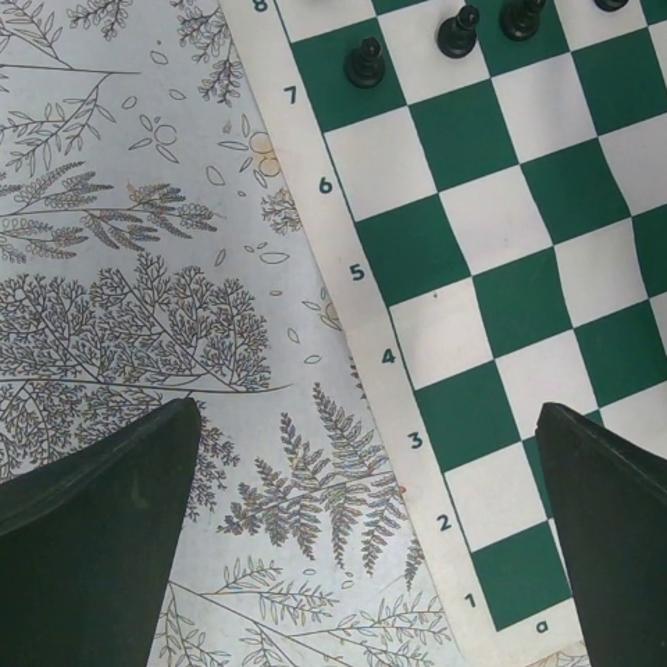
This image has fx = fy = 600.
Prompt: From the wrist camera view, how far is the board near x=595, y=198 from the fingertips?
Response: Around 16.0cm to the board near x=595, y=198.

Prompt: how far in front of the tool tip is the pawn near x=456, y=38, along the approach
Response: About 16.2cm, forward only.

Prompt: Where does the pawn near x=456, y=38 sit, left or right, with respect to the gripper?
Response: It's right for the pawn near x=456, y=38.

